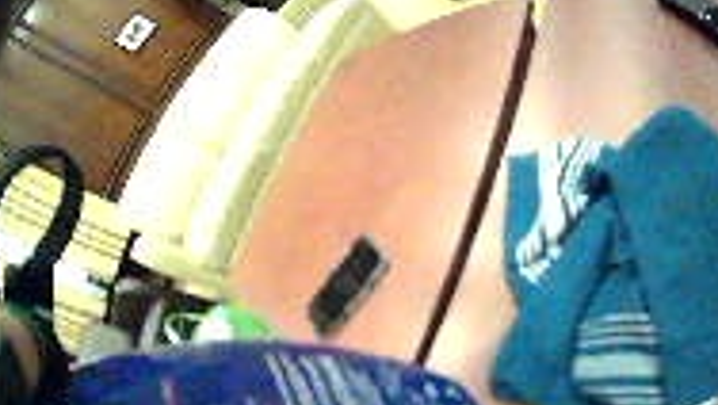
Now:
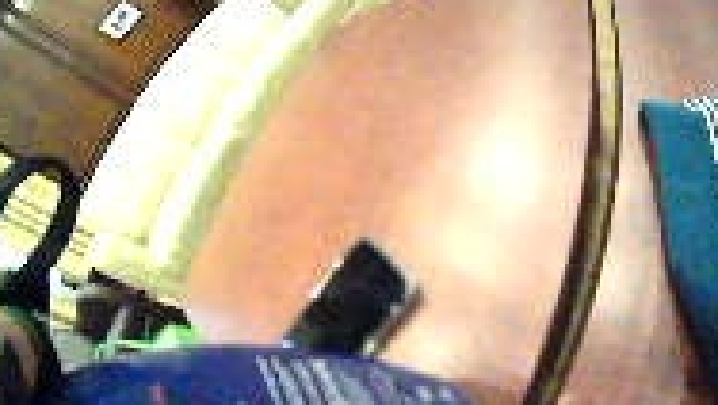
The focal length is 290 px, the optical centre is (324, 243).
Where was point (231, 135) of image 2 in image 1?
[256, 146]
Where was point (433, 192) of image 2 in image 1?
[397, 206]
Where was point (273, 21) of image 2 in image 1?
[285, 37]
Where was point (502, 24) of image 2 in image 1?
[454, 81]
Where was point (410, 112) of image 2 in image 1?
[388, 150]
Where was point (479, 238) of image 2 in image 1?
[418, 233]
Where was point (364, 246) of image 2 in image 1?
[357, 239]
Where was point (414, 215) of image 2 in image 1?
[386, 220]
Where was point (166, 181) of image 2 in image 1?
[197, 187]
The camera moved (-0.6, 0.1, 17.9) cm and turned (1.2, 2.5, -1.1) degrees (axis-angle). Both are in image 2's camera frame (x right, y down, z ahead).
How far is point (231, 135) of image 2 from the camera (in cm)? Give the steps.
Match in image 1: (256, 146)
Lens distortion: too large to triangulate
Depth ~ 85.8 cm
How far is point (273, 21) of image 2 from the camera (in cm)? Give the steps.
Match in image 1: (285, 37)
Lens distortion: too large to triangulate
Depth ~ 115.4 cm
